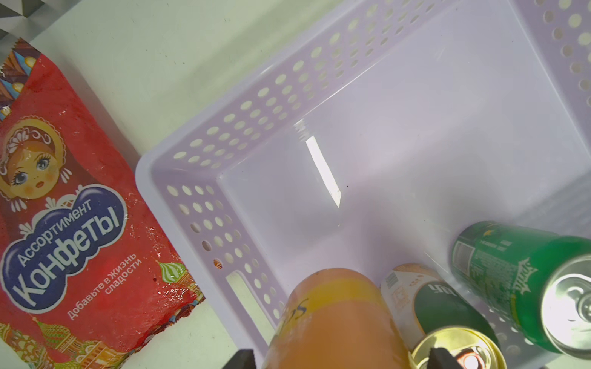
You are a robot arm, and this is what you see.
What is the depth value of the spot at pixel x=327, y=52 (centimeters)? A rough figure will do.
19 centimeters.
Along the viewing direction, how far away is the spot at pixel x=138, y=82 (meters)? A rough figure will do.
0.29 meters.
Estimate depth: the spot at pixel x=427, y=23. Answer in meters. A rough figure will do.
0.23 meters.
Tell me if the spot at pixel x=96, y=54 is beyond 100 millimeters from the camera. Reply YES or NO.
YES.
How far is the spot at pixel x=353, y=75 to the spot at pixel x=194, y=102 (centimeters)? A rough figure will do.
16 centimeters.
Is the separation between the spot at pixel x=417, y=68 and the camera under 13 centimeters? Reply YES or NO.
NO.
